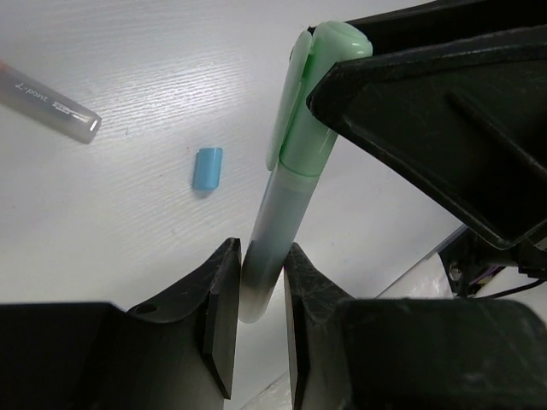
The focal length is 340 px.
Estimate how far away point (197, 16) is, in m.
0.334
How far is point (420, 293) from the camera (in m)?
0.477
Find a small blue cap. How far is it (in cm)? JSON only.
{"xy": [207, 167], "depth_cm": 31.5}
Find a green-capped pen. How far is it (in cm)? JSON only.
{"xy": [295, 145], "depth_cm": 9.8}
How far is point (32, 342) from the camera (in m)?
0.032
